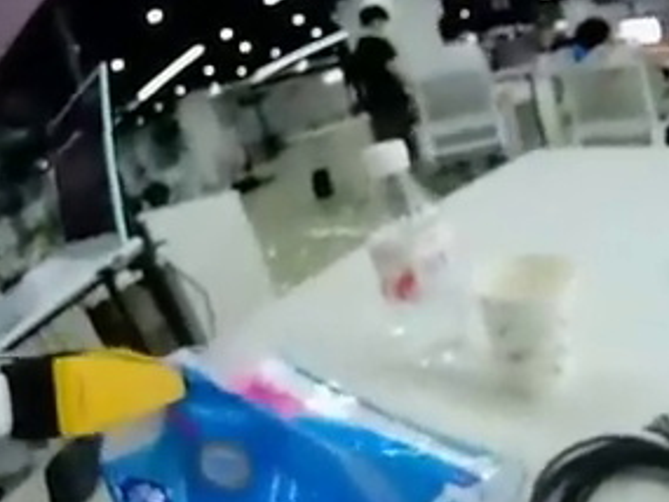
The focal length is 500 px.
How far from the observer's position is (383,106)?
3468 mm

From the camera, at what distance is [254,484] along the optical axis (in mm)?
151

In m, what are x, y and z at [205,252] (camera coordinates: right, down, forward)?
(-0.525, -0.008, 1.989)

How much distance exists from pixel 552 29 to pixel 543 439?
3.48 meters

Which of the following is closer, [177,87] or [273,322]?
[273,322]

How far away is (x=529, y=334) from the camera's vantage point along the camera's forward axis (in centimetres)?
28.5

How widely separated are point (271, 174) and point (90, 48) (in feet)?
7.37

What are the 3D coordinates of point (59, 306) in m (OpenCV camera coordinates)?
(-0.340, 0.051, 0.547)

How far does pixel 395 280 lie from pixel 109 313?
1576 millimetres

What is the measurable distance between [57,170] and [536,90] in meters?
3.25

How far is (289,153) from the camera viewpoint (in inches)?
191.93

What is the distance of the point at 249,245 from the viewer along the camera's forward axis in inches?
82.93

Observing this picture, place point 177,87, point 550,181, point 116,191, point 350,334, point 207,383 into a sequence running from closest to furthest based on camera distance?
point 207,383, point 350,334, point 116,191, point 550,181, point 177,87

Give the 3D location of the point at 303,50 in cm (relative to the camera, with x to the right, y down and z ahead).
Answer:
(-34.6, -200.3, 467.6)

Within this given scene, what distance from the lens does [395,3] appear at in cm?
422.6

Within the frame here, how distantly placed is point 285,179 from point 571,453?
4813 mm

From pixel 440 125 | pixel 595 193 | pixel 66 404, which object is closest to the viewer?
pixel 66 404

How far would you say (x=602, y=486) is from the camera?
0.21m

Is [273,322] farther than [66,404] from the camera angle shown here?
Yes

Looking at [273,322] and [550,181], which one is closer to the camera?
[273,322]

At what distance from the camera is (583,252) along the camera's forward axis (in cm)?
49.2

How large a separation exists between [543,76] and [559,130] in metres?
0.41

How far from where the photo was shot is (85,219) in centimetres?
70.2
